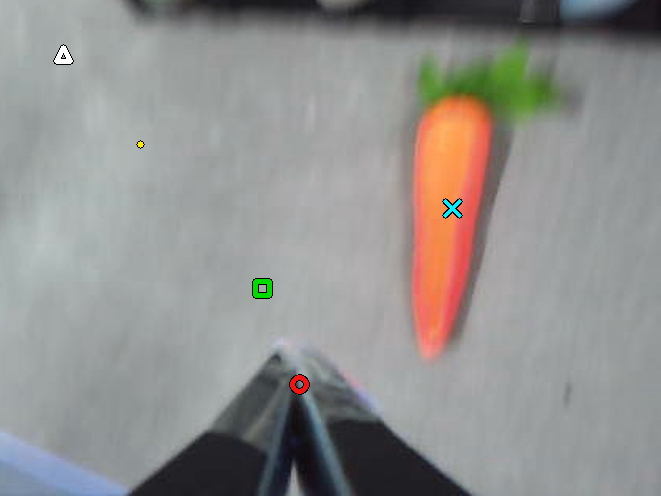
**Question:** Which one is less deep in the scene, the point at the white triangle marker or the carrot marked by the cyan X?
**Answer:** the carrot marked by the cyan X

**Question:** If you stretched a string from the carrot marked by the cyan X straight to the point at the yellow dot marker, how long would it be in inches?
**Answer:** about 9.5 inches

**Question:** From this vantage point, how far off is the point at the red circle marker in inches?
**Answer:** about 4.5 inches

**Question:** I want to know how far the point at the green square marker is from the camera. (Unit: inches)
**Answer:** about 16.8 inches

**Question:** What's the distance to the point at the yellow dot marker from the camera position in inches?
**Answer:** about 19.9 inches

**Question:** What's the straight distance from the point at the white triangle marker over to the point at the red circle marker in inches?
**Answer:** about 21.2 inches

